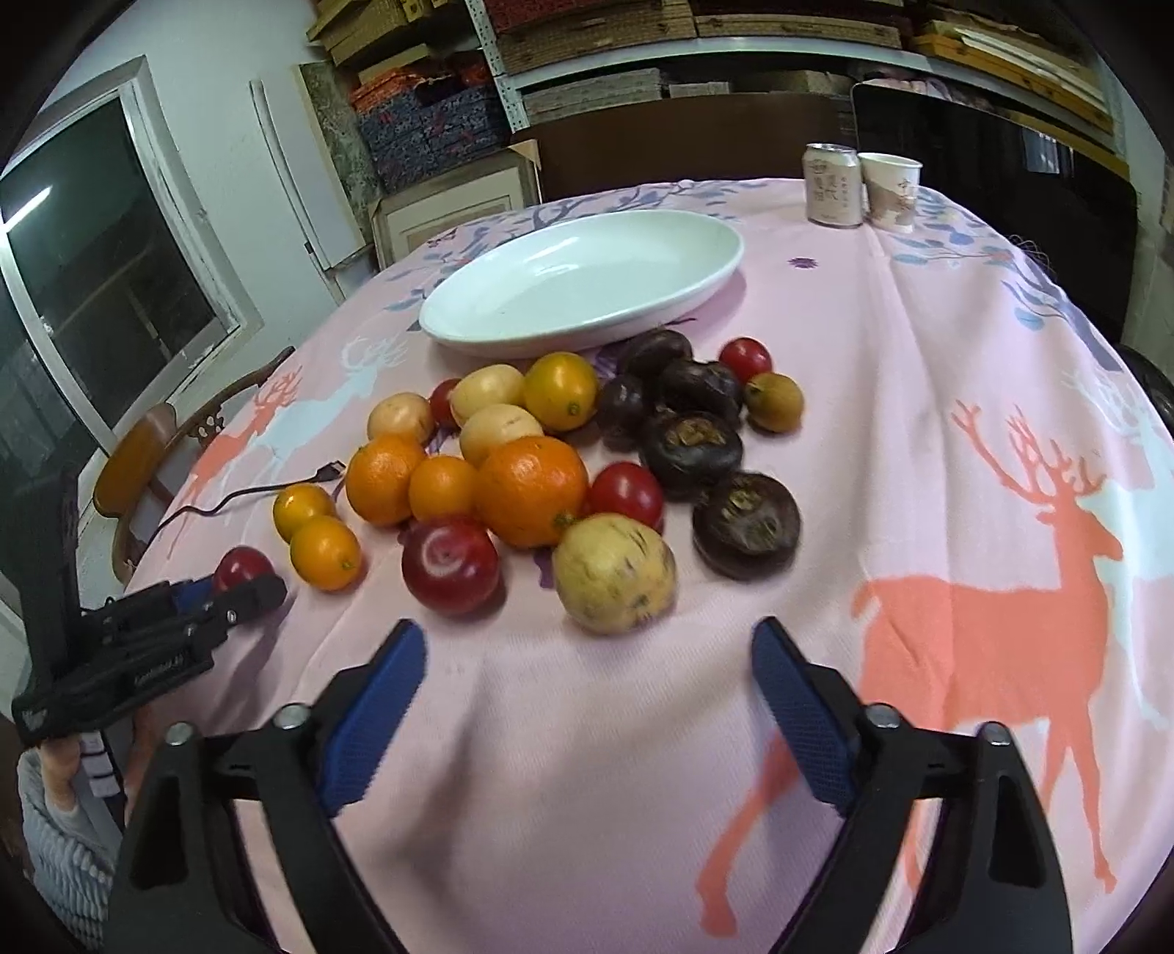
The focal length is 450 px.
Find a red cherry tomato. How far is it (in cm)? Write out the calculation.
Location: (628, 492)
Opposite edges: (592, 486), (664, 501)
Apparent size = sqrt((664 - 592)^2 + (501 - 486)^2) = 74 px
Actual size: about 2.8 cm
Distance from the camera = focal length * actual size / apparent size = 450 * 2.8 / 74 = 17.0 cm
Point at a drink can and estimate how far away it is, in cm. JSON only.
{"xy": [831, 184], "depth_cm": 32.8}
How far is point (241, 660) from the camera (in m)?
0.186
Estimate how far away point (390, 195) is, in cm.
116.3
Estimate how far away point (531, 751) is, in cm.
13.4
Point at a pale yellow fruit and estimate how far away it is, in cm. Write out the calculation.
Location: (613, 573)
Opposite edges: (559, 597), (668, 545)
Apparent size = sqrt((668 - 559)^2 + (597 - 545)^2) = 121 px
Actual size: about 3.8 cm
Distance from the camera = focal length * actual size / apparent size = 450 * 3.8 / 121 = 14.1 cm
